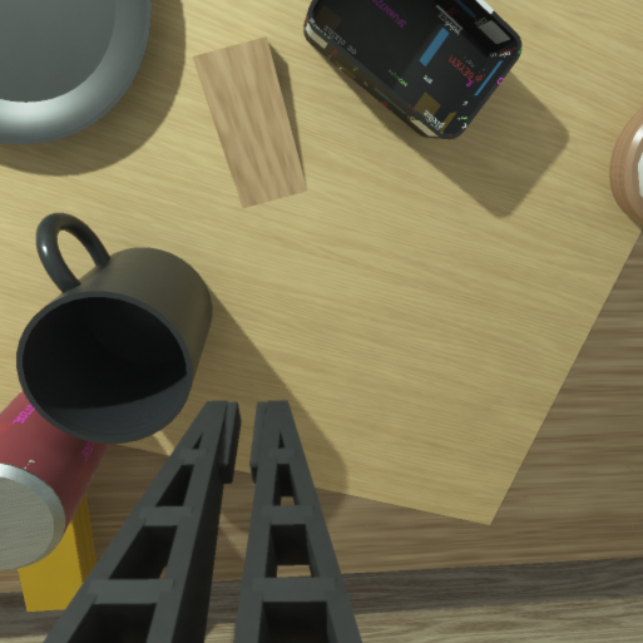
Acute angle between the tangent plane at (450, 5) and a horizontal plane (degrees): 90
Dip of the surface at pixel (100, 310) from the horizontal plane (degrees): 0
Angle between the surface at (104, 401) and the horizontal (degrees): 90
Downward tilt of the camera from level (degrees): 69
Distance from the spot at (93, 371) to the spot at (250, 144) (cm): 17
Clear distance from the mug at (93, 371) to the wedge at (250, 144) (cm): 5
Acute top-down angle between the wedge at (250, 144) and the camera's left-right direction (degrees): 75
